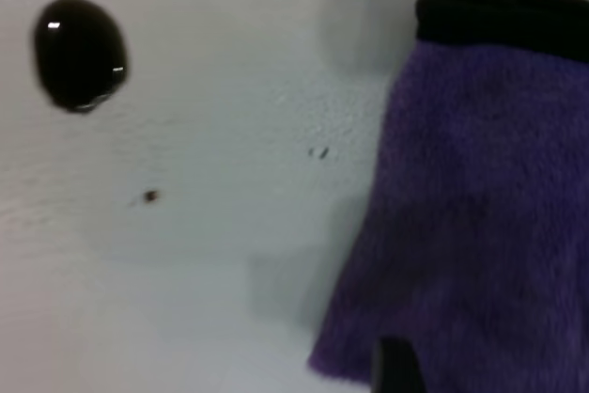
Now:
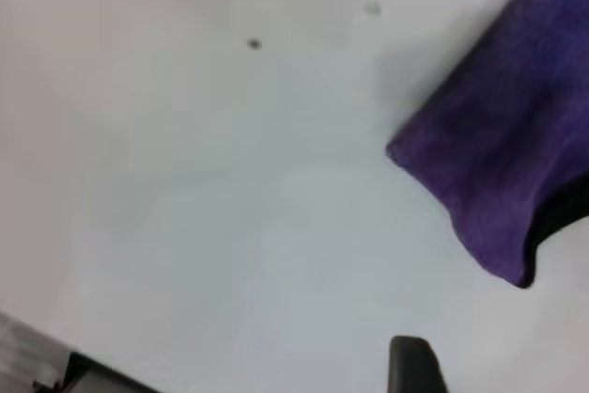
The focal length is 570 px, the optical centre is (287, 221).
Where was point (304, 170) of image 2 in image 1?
[220, 361]
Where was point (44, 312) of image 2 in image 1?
out of view
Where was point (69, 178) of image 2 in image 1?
out of view
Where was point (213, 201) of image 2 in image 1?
out of view
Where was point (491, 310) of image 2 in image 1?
out of view
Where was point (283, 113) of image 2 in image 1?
[189, 280]
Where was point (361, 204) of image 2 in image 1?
out of view
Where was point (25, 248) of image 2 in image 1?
out of view
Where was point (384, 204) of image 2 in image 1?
out of view
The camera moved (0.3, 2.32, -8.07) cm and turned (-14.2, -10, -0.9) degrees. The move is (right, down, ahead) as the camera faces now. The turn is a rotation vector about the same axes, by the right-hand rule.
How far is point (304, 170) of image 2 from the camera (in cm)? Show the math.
In image 1: (220, 361)
Lens distortion: small
With the camera's turn undone = (220, 361) rotated by (14.2, 10, 0.9) degrees = (320, 216)
Shift in y = 216 - 170 = 46 px
Pixels from centre = 216 - 221 = -5 px
Depth = (focal length * move down - pixels from centre * move ahead) / shift = (570 * 2.32 - (-5) * (-8.07)) / 46 = (1322.4 - 40.35) / 46 = 1282.05 / 46 = 27.9 cm
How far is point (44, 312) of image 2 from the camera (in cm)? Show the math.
In image 1: out of view, so can't triangulate
Depth ~ 37.8 cm
